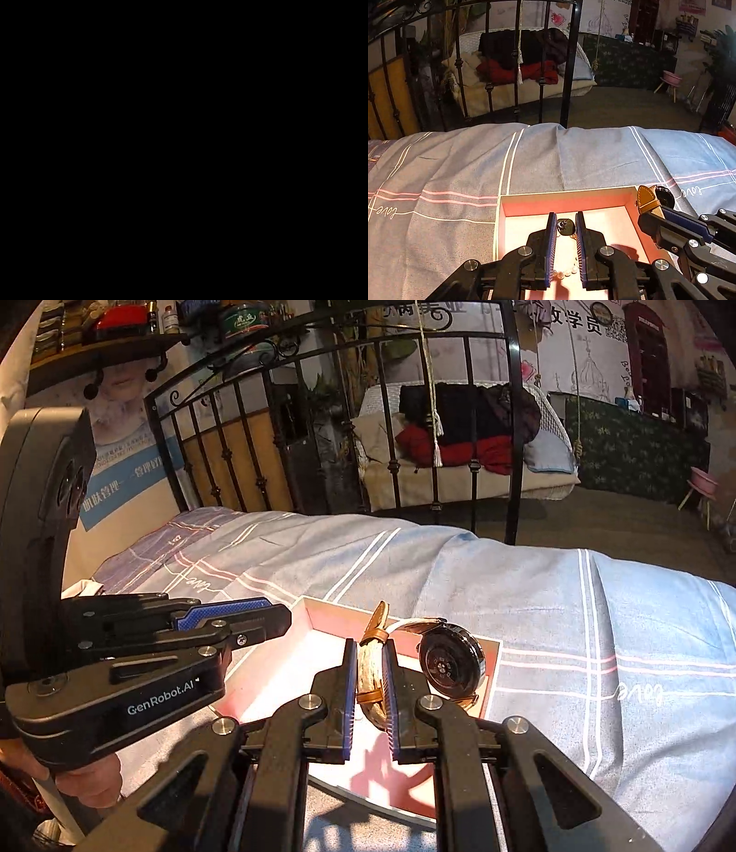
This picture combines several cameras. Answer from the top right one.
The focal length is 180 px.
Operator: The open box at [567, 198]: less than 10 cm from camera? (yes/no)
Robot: no
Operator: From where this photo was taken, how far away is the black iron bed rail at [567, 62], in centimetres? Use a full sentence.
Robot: The camera sees the black iron bed rail at [567, 62] at a depth of 71.4 cm.
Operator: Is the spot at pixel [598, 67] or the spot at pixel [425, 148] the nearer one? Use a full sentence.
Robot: Of the spot at pixel [425, 148] and the spot at pixel [598, 67], the one nearer the lens is the spot at pixel [425, 148].
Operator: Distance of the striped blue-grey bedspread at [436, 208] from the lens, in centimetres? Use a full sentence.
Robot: Relative to the camera, the striped blue-grey bedspread at [436, 208] sits at a depth of 23.2 cm.
